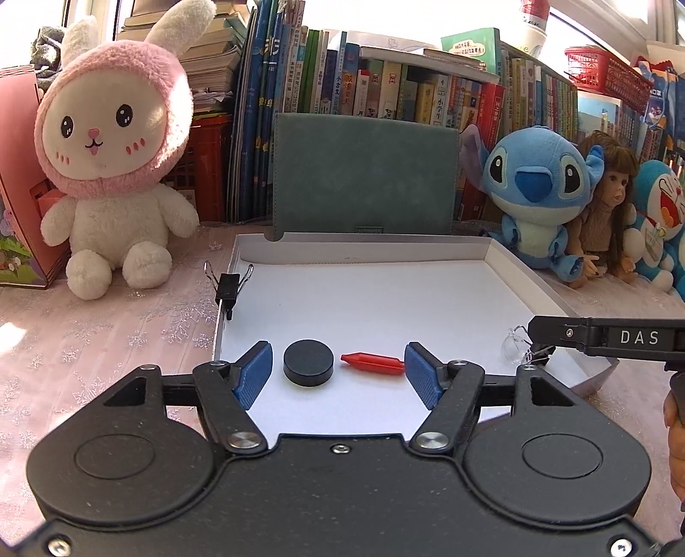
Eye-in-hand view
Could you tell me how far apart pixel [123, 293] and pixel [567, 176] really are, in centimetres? 49.3
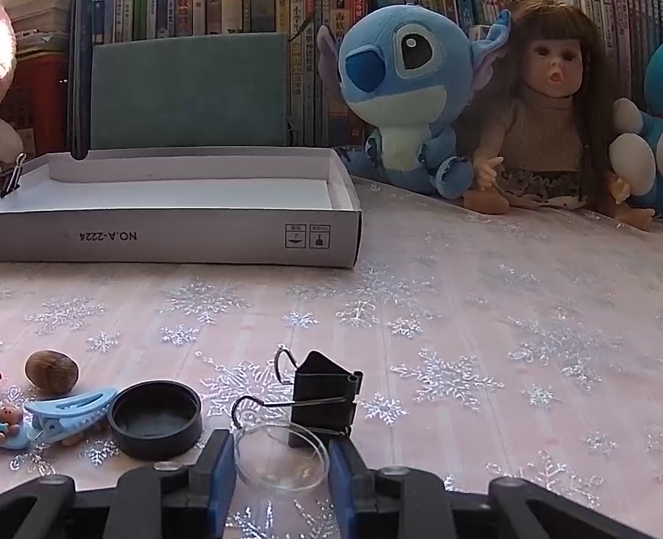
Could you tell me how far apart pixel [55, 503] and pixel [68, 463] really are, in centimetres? 10.5
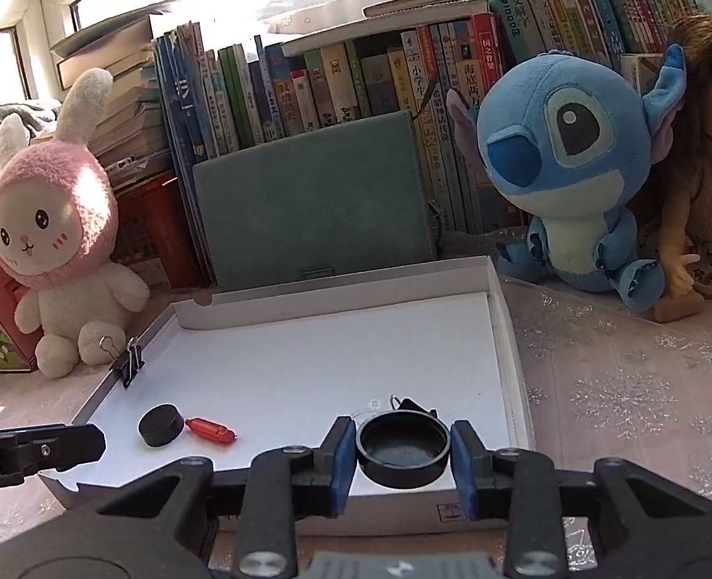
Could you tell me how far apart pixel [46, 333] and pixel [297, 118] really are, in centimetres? 36.8
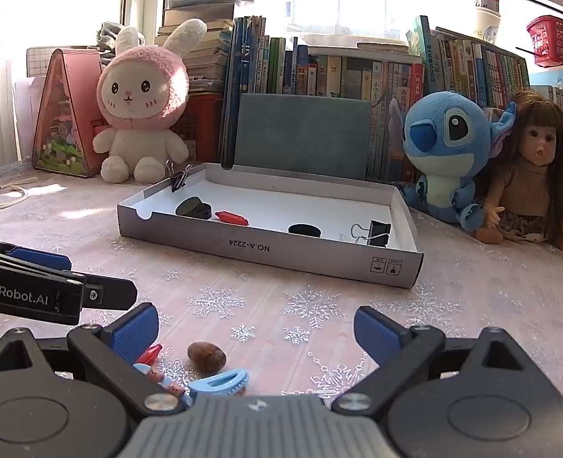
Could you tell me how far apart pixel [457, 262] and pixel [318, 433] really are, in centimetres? 34.5
